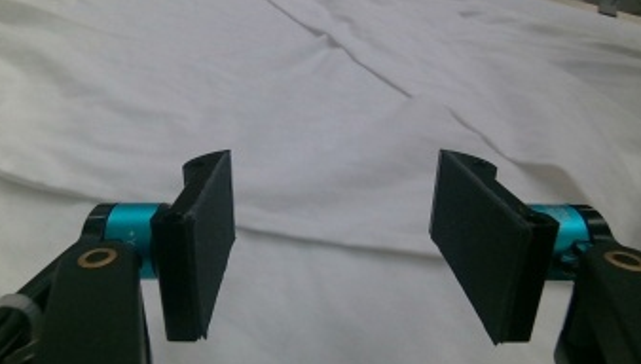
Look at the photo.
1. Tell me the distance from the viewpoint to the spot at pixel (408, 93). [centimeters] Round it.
29 centimeters.
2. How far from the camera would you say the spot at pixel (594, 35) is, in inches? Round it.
16 inches.
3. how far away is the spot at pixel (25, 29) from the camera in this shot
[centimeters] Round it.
32 centimeters.
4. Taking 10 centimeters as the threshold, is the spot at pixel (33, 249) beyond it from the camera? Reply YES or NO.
YES.
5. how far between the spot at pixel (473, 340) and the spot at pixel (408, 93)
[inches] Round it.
7 inches.
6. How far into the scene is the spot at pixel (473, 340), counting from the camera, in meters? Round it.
0.16 meters.
